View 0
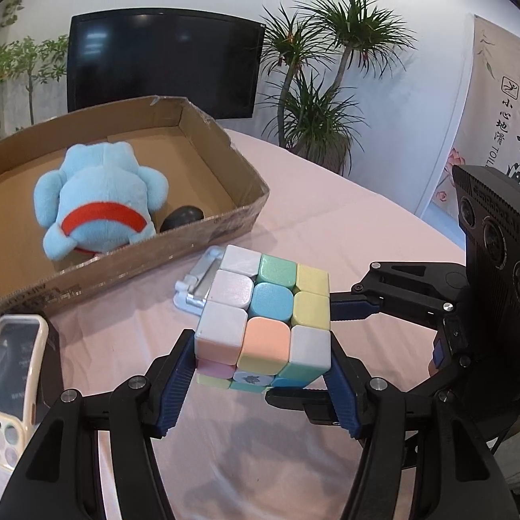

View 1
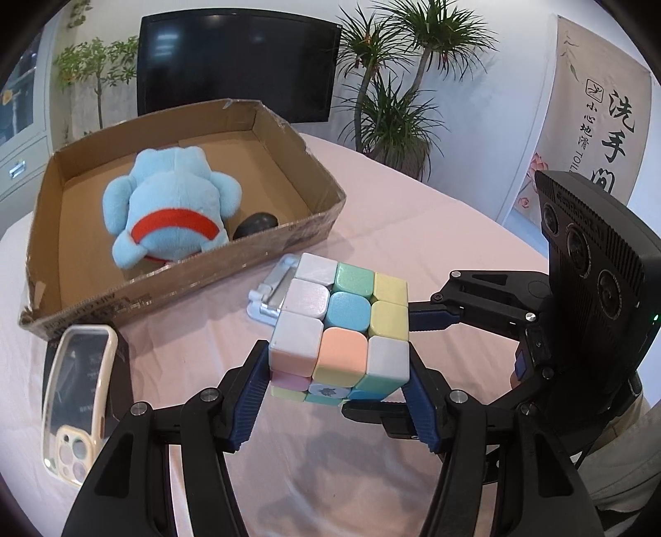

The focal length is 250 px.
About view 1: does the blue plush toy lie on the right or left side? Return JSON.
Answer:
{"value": "left"}
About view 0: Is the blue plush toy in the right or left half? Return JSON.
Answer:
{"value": "left"}
